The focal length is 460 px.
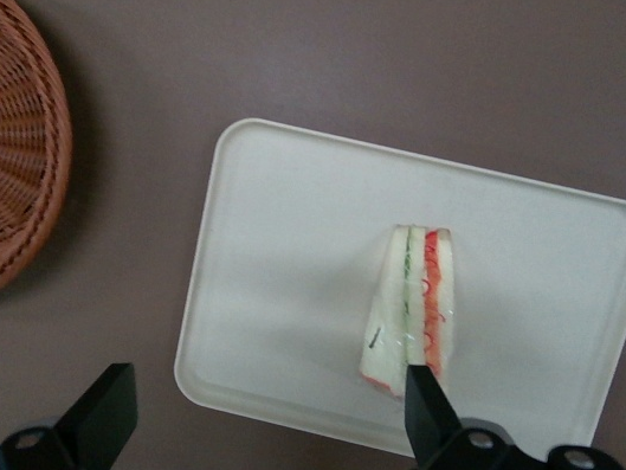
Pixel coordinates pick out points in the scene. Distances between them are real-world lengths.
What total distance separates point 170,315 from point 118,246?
7.9cm

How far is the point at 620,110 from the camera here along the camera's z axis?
37.7 centimetres

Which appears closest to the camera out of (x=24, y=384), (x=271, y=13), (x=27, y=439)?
(x=27, y=439)

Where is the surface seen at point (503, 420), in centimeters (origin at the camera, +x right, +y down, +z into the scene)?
(17.2, 16.8, 41.8)

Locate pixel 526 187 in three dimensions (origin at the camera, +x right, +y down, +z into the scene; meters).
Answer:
(0.180, -0.040, 0.388)

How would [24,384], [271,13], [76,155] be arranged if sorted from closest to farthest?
[271,13] → [76,155] → [24,384]

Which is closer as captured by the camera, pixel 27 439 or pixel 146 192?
pixel 27 439

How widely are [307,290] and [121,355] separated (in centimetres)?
18.8

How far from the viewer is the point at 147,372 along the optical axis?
433 millimetres

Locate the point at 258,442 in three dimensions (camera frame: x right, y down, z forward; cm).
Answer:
(-5.2, 19.6, 43.7)

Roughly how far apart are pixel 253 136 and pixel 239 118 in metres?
0.020

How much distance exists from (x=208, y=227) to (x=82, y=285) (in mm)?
134

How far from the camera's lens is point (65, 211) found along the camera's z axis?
0.415 meters

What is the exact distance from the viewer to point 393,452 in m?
0.430

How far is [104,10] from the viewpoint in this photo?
388mm

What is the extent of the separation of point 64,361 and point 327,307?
0.257 m

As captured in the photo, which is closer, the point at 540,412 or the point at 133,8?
the point at 133,8

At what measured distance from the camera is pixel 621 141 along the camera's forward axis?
381 mm

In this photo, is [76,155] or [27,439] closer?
[27,439]

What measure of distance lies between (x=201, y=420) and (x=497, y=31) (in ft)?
1.426

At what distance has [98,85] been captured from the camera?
0.397m

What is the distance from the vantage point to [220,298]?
418mm

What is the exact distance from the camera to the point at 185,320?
0.416m
